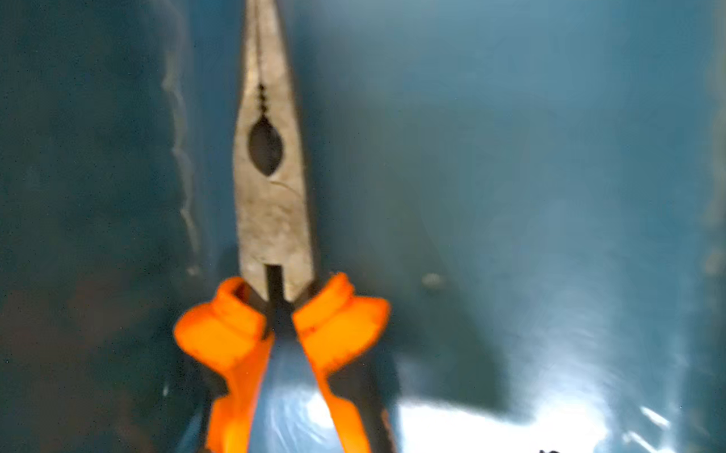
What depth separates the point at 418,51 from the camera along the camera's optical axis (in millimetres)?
97

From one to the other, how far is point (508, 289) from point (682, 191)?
0.153 ft

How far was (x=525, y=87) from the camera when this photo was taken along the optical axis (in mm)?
94

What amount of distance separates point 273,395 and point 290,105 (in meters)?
0.080

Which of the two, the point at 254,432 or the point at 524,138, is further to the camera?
the point at 254,432

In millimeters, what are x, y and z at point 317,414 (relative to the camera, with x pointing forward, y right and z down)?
(113, -14, 54)

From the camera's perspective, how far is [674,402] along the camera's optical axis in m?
0.099

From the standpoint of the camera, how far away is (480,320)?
0.103 meters

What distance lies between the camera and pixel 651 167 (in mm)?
93

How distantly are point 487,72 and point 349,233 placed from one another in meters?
0.051

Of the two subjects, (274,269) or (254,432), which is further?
(254,432)

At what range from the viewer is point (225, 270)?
111mm

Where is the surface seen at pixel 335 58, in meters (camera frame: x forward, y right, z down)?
(0.099, -0.007, -0.039)

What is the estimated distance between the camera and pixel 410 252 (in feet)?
0.338

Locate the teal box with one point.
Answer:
(501, 192)

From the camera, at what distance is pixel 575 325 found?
100mm

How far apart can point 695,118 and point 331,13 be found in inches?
3.57
